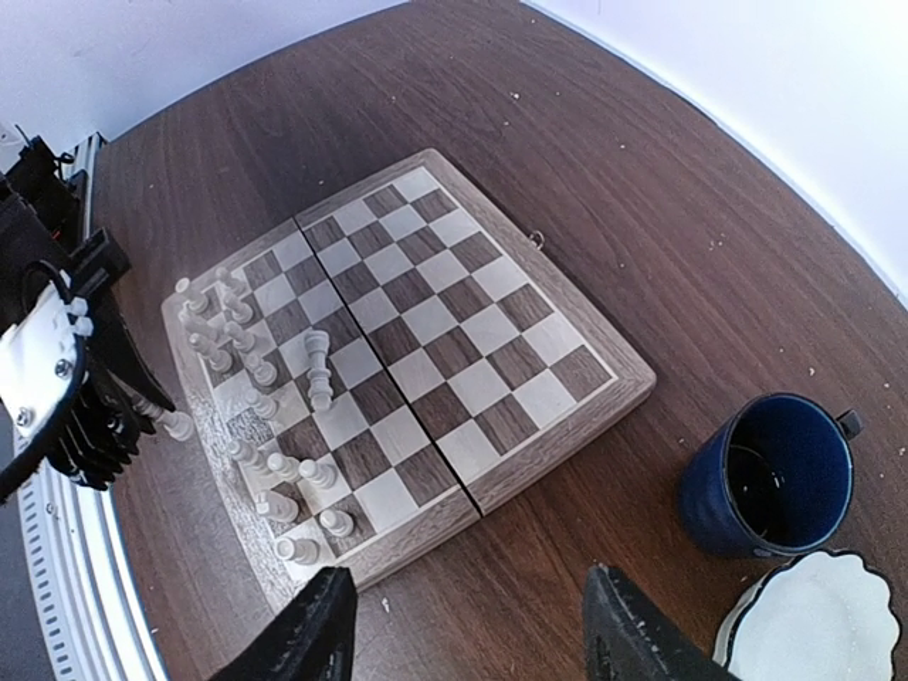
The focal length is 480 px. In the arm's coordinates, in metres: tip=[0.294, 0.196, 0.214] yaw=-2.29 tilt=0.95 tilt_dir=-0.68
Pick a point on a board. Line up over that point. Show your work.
Board: pixel (477, 369)
Going straight down, the gripper lands at: (489, 594)
Gap right in the picture ≈ -0.003 m
Gap up in the picture ≈ 0.141 m
Picture right, in the arm's axes = (cos(yaw), sin(yaw)) = (cos(-2.29), sin(-2.29)) = (-0.659, -0.752)
Picture up, in the arm's axes = (-sin(yaw), cos(yaw)) = (0.752, -0.659)
Move = gap right · picture right + gap up · picture up = -0.003 · (-0.659, -0.752) + 0.141 · (0.752, -0.659) = (0.108, -0.091) m
New position = tip + move = (0.294, 0.196) + (0.108, -0.091) = (0.402, 0.105) m
Distance to move = √(0.108² + (-0.091)²) = 0.141 m
Lined up before moving (within 0.02 m)? 0.141 ≥ 0.02, so no
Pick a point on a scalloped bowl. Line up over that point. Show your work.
Scalloped bowl: pixel (817, 620)
Going straight down, the gripper lands at: (489, 594)
Gap right in the picture ≈ 0.200 m
Gap up in the picture ≈ -0.047 m
Picture right, in the arm's axes = (cos(yaw), sin(yaw)) = (cos(-2.29), sin(-2.29)) = (-0.659, -0.752)
Picture up, in the arm's axes = (-sin(yaw), cos(yaw)) = (0.752, -0.659)
Move = gap right · picture right + gap up · picture up = 0.200 · (-0.659, -0.752) + (-0.047) · (0.752, -0.659) = (-0.167, -0.119) m
New position = tip + move = (0.294, 0.196) + (-0.167, -0.119) = (0.127, 0.077) m
Distance to move = √((-0.167)² + (-0.119)²) = 0.205 m
Lined up before moving (within 0.02 m)? 0.205 ≥ 0.02, so no
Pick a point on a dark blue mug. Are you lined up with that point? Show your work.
Dark blue mug: pixel (763, 490)
Going straight down, the gripper lands at: (489, 594)
Gap right in the picture ≈ 0.187 m
Gap up in the picture ≈ 0.046 m
Picture right, in the arm's axes = (cos(yaw), sin(yaw)) = (cos(-2.29), sin(-2.29)) = (-0.659, -0.752)
Picture up, in the arm's axes = (-sin(yaw), cos(yaw)) = (0.752, -0.659)
Move = gap right · picture right + gap up · picture up = 0.187 · (-0.659, -0.752) + 0.046 · (0.752, -0.659) = (-0.089, -0.171) m
New position = tip + move = (0.294, 0.196) + (-0.089, -0.171) = (0.205, 0.025) m
Distance to move = √((-0.089)² + (-0.171)²) = 0.193 m
Lined up (within 0.02 m)? 0.193 ≥ 0.02, so no
